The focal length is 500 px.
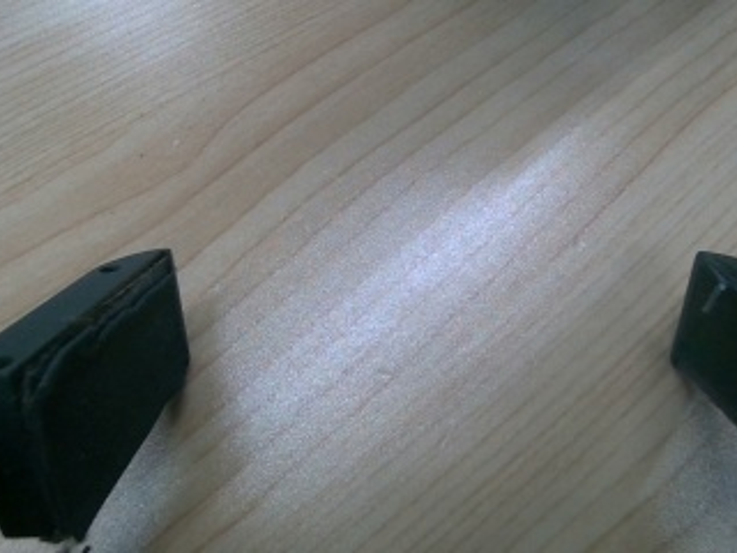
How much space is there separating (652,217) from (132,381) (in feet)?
0.345

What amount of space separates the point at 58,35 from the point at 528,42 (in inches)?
4.73

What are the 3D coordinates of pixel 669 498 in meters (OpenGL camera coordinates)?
(0.053, -0.039, -0.085)

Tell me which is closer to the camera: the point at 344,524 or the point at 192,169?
the point at 344,524

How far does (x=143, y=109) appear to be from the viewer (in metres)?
0.122

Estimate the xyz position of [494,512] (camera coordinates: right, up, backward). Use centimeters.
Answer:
(2.2, -4.1, -8.5)

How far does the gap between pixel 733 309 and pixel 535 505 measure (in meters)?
0.046

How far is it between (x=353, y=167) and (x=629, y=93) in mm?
71

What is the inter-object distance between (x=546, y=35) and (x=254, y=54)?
0.247ft

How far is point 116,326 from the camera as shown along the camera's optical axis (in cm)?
6.9

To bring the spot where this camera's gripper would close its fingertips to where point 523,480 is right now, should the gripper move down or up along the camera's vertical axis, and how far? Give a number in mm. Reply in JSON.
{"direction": "down", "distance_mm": 34}

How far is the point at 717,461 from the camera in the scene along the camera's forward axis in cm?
8.7

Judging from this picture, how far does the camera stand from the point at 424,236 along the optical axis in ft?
0.348

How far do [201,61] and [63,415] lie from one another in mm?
97

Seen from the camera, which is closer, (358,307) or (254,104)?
(358,307)

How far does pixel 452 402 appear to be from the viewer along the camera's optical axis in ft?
0.305

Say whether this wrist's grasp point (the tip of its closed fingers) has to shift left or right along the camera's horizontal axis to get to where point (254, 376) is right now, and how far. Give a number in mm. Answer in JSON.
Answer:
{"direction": "left", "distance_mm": 38}

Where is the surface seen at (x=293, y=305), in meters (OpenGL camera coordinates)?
(-0.015, -0.006, -0.101)

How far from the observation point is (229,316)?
0.101m

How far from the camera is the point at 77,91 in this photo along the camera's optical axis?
0.408ft

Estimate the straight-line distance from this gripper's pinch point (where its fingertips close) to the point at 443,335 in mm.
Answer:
16

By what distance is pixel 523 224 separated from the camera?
10.6 cm

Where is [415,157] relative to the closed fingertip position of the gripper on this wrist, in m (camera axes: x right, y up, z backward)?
(-0.006, 0.029, -0.003)

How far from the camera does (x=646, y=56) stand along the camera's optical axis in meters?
0.124
